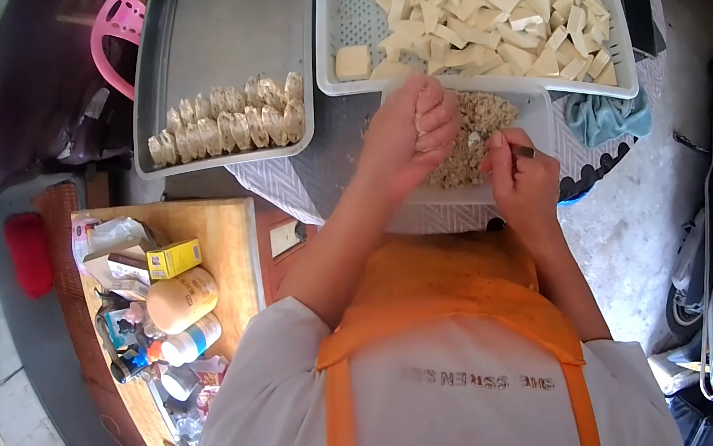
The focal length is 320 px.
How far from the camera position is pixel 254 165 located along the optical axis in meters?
0.454

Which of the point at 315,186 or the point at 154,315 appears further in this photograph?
the point at 154,315

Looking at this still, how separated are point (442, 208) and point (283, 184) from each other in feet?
0.751

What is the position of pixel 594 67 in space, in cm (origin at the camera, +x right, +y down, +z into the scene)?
(33.9, -23.3, 32.7)

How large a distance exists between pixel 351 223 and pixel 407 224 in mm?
145

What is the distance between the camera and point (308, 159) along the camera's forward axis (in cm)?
44.6

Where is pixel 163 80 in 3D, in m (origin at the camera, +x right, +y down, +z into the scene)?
(-0.355, -0.250, 0.454)

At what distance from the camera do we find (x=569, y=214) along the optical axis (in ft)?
3.234

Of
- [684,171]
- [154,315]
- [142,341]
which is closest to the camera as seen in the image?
[154,315]

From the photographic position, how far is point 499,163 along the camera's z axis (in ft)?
0.933

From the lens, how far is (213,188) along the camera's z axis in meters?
1.238

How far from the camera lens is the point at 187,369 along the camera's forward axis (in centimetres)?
66.8

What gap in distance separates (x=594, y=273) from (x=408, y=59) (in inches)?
45.32

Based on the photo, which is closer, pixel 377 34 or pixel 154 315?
pixel 377 34

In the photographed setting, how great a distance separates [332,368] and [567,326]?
204mm

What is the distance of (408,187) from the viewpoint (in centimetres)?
29.6

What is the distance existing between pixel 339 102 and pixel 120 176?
4.451 ft

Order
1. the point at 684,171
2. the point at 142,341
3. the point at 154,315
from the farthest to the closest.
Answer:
the point at 684,171, the point at 142,341, the point at 154,315

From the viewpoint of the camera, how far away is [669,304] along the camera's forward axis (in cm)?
87.3

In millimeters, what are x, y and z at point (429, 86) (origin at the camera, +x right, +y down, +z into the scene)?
(62, -122, 260)

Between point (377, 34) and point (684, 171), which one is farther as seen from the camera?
point (684, 171)

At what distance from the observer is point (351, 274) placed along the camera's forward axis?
1.103 feet

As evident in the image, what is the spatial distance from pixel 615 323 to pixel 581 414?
135.8 cm
